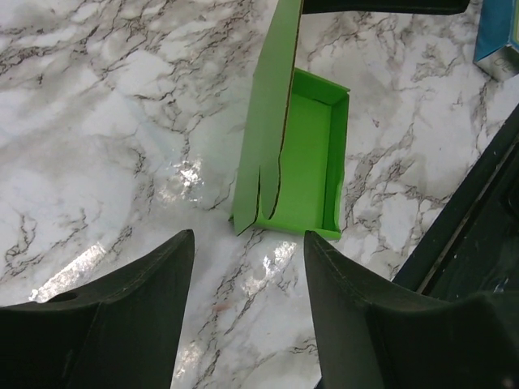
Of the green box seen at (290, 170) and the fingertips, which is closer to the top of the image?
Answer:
the green box seen at (290, 170)
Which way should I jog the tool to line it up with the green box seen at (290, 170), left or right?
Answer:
right
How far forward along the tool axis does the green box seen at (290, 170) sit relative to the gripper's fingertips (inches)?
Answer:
4.0
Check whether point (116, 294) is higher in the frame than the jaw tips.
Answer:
no
